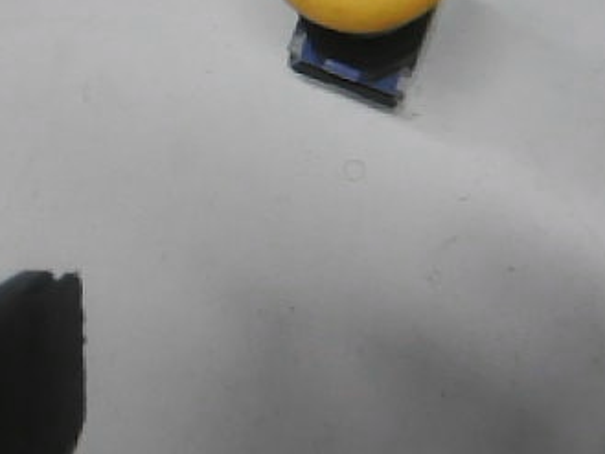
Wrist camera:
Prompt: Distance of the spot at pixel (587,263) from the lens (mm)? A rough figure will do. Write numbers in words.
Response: two hundred seventeen millimetres

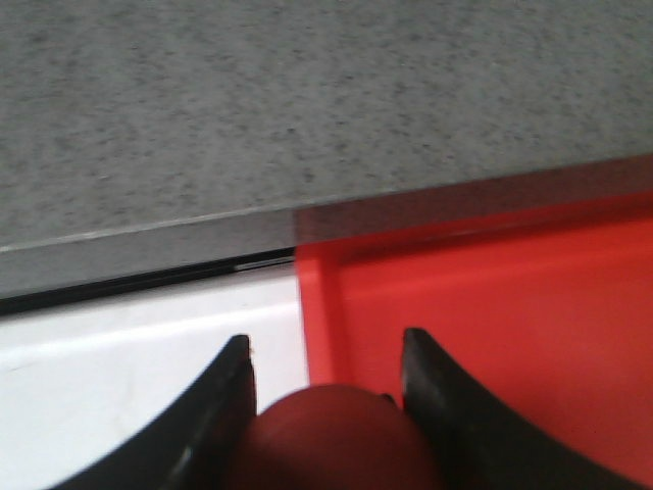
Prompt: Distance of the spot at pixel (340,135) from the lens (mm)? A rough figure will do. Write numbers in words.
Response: two hundred fifty-one millimetres

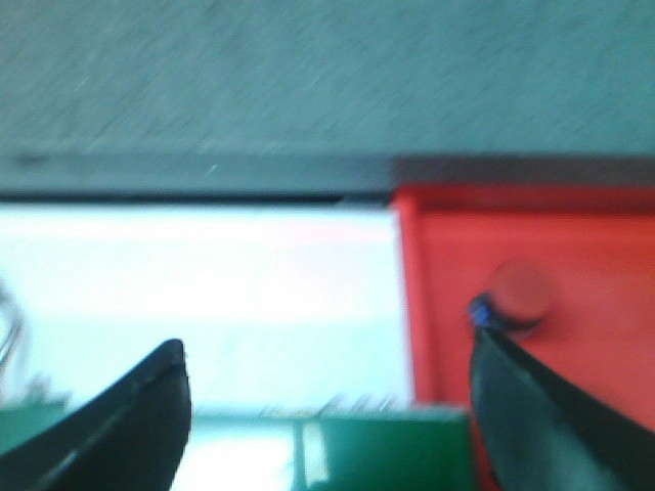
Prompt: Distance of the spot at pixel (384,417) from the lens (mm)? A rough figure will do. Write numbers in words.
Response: two hundred sixty-nine millimetres

